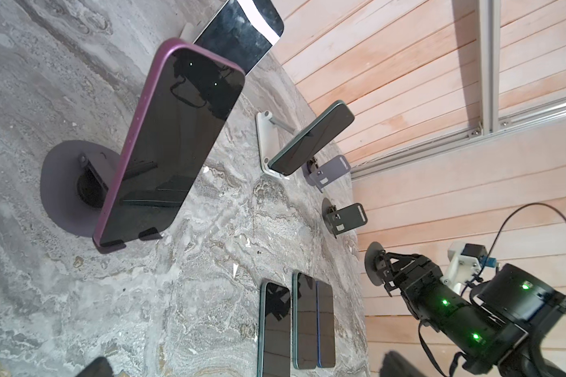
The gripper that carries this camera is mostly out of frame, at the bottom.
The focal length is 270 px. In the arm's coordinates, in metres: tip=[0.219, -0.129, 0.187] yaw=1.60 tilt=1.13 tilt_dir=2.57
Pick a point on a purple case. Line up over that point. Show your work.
Purple case: at (168, 144)
Where the gripper would land: (55, 352)
Error right in the image ≈ 0.000 m
Error up in the image ≈ 0.118 m
Image right, in the arm's axes = (cos(yaw), sin(yaw)) = (cos(1.60), sin(1.60)) = (-0.029, 1.000)
Image up, in the arm's axes = (-sin(yaw), cos(yaw)) = (-1.000, -0.029)
Move = error right * image right + error up * image up = 0.000 * (-0.029, 1.000) + 0.118 * (-1.000, -0.029) = (-0.118, -0.003) m
Target = tip + move = (0.219, -0.129) + (-0.118, -0.003) = (0.101, -0.132) m
Length of the move = sqrt((-0.118)^2 + (-0.003)^2) = 0.118 m
Lined up before moving (within 0.02 m)? 0.118 >= 0.02, so no
